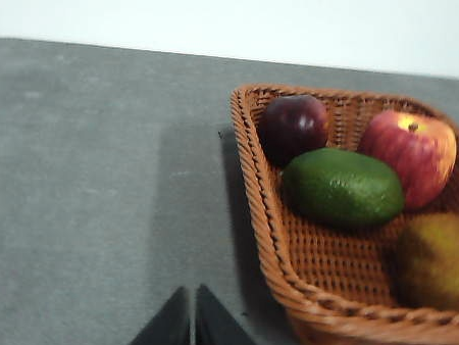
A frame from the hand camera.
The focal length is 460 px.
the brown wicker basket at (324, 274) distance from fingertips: 198 mm
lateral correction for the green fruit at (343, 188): 102 mm to the right
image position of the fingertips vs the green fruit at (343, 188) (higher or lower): lower
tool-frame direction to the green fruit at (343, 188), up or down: down
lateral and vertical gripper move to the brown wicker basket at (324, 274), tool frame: 84 mm to the right, then 86 mm down
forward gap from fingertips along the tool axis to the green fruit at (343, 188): 193 mm
